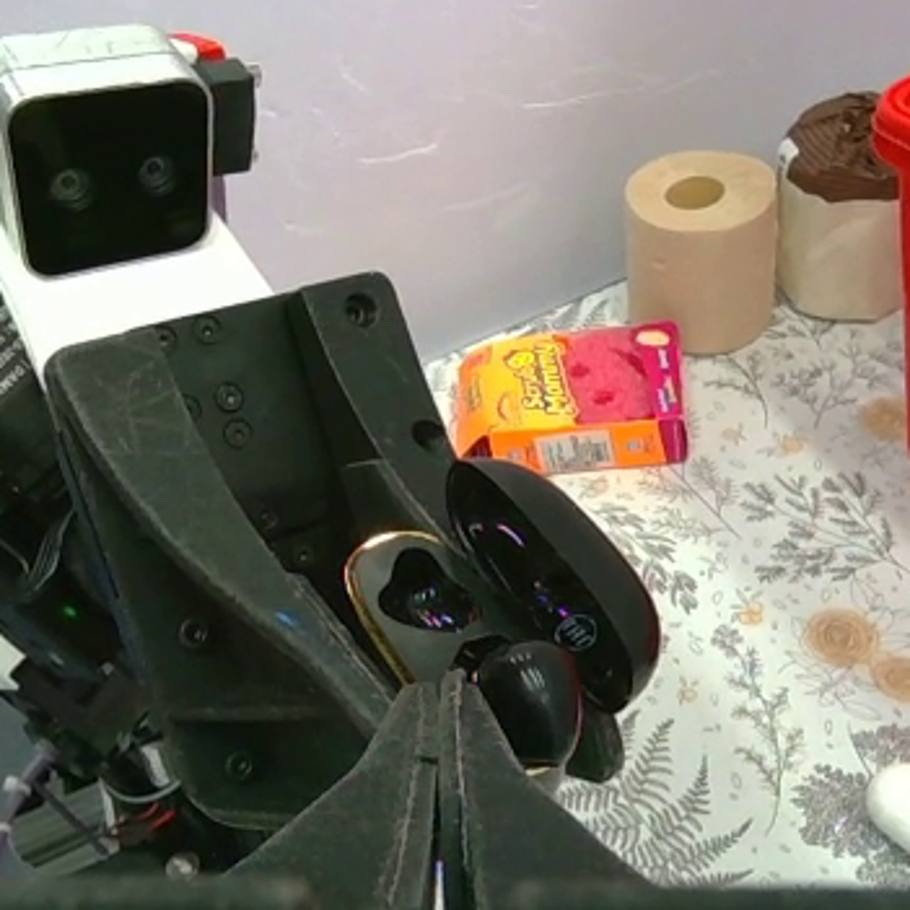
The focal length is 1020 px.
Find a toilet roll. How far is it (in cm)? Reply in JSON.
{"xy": [701, 211], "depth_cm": 68.9}
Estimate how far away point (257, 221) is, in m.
0.747
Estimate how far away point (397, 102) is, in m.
0.721
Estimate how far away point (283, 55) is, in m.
0.673
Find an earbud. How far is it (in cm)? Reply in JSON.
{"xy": [530, 680], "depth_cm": 15.4}
